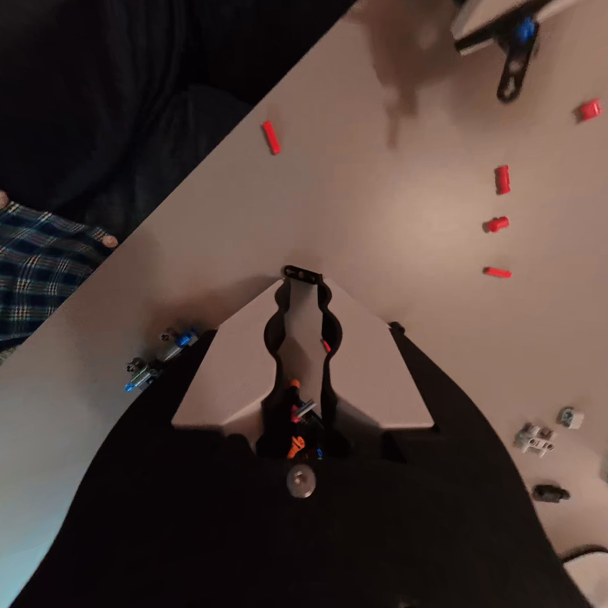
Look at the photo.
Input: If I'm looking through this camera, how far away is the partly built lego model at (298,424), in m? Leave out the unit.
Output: 0.173
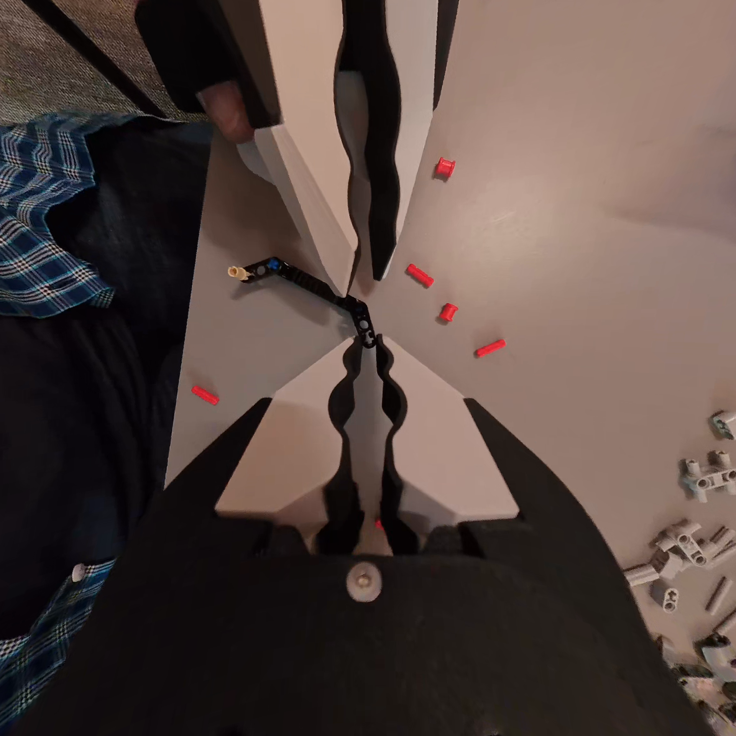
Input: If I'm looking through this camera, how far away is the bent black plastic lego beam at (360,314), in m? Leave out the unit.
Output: 0.160
